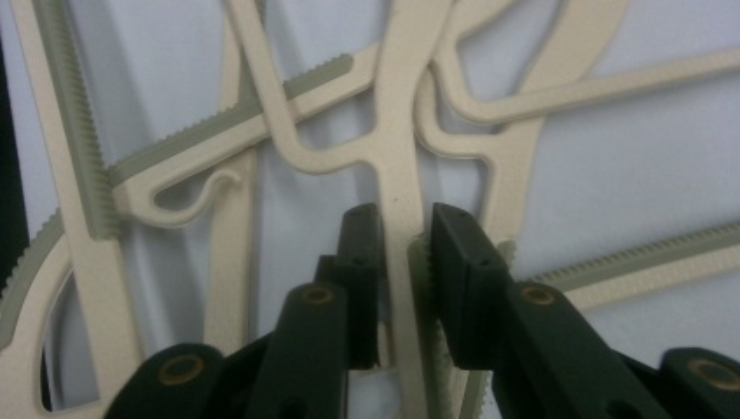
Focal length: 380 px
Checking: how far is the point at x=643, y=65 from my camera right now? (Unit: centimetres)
12.1 cm from the camera.
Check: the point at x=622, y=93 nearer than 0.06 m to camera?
no
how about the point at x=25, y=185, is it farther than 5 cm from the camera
yes
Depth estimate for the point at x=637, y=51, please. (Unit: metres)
It's about 0.122 m away.
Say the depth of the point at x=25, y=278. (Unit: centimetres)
Depth: 8.8 cm.
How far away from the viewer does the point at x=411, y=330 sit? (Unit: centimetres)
The camera is 8.6 cm from the point at x=411, y=330.
